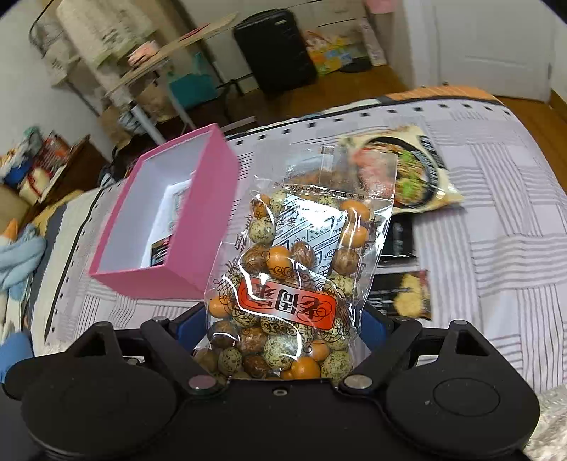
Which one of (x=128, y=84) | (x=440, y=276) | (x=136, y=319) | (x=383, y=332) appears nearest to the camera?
(x=383, y=332)

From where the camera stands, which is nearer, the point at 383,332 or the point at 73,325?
the point at 383,332

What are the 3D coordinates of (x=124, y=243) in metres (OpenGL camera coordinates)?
(-0.287, 0.008, -0.434)

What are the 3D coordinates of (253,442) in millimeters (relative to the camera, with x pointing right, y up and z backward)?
(-5, -37, -40)

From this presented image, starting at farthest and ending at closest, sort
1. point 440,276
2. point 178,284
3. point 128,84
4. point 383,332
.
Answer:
point 128,84 > point 178,284 > point 440,276 > point 383,332

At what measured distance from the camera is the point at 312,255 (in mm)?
123

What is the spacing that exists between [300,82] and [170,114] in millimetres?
816

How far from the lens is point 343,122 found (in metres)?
0.45

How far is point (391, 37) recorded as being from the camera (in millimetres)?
991

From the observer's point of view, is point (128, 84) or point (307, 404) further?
point (128, 84)

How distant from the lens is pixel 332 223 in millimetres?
125

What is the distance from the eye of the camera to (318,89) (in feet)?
4.37

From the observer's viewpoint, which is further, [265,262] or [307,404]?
[265,262]

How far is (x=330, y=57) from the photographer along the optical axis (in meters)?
1.31

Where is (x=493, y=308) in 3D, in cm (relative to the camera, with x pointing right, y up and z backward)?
(23.6, -6.7, -21.4)

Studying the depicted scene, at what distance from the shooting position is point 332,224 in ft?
0.41

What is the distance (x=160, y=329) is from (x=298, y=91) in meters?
1.63

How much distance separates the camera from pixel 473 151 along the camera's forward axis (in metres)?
0.31

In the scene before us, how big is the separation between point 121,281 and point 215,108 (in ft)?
4.63

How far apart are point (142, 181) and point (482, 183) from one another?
0.61m

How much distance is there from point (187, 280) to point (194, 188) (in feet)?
0.42

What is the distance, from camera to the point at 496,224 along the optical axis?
253 millimetres

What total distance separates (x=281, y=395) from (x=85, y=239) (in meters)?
0.80
